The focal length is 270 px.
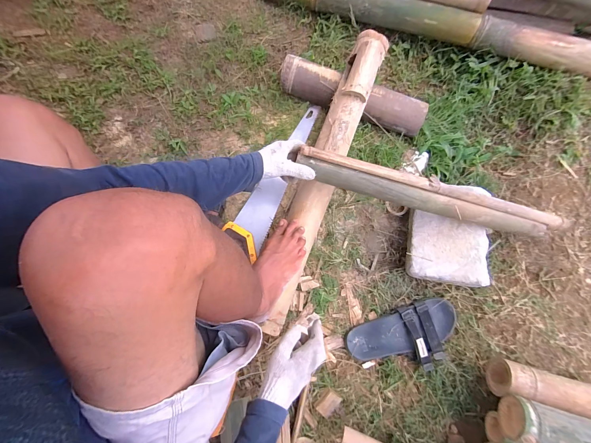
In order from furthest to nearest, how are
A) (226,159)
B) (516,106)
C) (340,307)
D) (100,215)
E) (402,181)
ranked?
(516,106), (340,307), (402,181), (226,159), (100,215)

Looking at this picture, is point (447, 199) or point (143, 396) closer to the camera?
point (143, 396)

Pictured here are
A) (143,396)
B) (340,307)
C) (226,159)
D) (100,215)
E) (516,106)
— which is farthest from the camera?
(516,106)

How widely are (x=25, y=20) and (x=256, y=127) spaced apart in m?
0.837

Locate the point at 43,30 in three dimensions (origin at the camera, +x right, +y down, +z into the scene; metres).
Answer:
(-0.821, -0.622, 0.865)

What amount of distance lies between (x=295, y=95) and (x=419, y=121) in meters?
0.380

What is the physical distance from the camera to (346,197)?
30.31 inches

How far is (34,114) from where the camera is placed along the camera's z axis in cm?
42.7

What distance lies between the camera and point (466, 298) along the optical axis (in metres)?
0.671

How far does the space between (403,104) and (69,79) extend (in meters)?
1.022

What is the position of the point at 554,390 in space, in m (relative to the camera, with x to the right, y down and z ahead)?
(0.500, 0.327, 0.513)

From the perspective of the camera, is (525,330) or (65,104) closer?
(525,330)

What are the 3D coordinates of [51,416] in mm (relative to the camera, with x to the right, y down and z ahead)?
(-146, 117, 159)

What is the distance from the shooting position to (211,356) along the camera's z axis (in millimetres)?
354

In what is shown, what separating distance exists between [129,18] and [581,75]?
142.6 centimetres

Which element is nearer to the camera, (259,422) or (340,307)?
(259,422)

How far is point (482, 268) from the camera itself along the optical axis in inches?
25.09

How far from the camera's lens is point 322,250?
2.408 feet

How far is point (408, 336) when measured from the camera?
670 mm

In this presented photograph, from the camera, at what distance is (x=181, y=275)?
0.681 feet

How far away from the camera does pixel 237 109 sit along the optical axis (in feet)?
2.782

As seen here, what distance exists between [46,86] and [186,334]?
101.1 cm

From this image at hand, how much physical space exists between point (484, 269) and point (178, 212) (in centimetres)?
70.5
